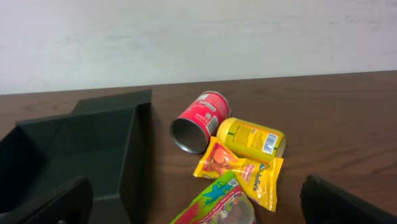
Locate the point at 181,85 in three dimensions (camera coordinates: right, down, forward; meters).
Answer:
(-0.048, -0.075, 0.618)

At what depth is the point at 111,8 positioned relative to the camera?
0.549 m

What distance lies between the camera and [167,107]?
1.687 feet

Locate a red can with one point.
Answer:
[199,120]

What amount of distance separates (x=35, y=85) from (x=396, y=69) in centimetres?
103.3

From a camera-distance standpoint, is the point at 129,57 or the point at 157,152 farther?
the point at 129,57

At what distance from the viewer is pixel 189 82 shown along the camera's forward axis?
62.6 centimetres

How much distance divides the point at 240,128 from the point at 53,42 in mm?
599

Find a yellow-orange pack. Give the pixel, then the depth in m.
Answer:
(239, 170), 0.280 m

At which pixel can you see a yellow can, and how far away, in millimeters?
[253,137], 304 millimeters

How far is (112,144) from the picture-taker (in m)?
0.386

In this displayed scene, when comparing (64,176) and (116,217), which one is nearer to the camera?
(116,217)

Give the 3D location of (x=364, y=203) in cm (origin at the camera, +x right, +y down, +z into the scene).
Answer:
(5.1, 2.8, 6.8)

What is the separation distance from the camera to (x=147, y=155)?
1.222ft

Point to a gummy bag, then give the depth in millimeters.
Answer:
(220, 211), 233 millimeters

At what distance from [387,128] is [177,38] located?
479 mm

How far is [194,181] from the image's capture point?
1.038 ft

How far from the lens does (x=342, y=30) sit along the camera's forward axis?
52.9 cm

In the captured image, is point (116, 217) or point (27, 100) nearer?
point (116, 217)

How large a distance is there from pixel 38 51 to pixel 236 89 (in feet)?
1.908

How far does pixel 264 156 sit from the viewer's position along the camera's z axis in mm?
291
